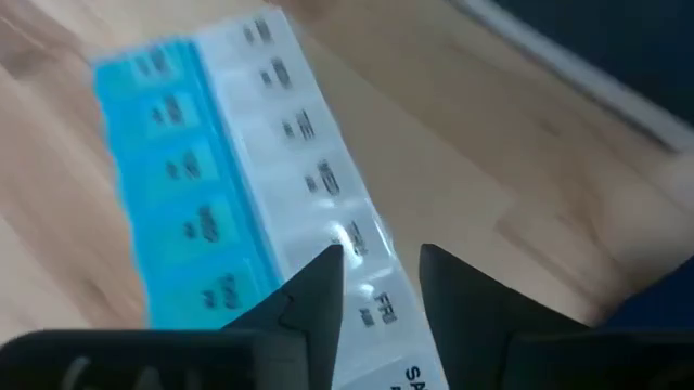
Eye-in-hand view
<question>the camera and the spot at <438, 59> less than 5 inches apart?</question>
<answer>no</answer>
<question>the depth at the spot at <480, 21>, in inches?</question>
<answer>I'd say 8.4 inches.</answer>
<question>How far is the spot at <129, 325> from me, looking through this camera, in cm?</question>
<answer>Approximately 15.5 centimeters.</answer>
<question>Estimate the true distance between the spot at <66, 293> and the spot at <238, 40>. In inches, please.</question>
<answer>The distance is about 5.5 inches.</answer>
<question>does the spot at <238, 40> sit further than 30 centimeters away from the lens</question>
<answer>no</answer>
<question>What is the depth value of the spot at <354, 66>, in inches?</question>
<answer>8.0 inches.</answer>
